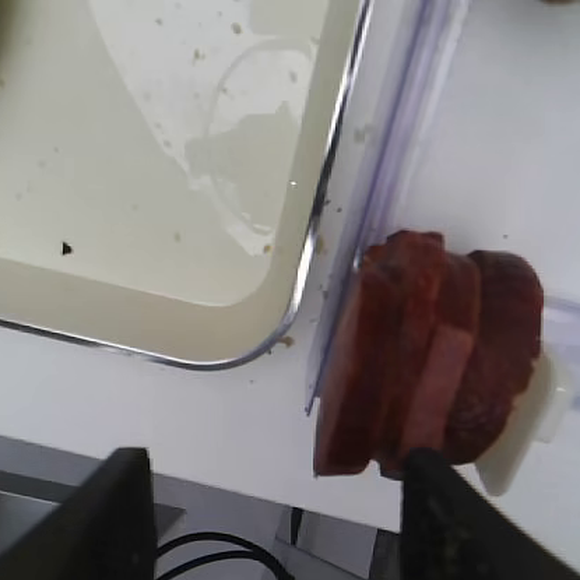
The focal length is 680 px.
**As pictured, is the red-brown round meat patties @ 429,358 to the right or the left of the gripper fingers?
1) left
2) right**
2

**In this photo, is the cream-white rectangular tray @ 106,301 on the right or the left side of the gripper?
1) right
2) left**
2

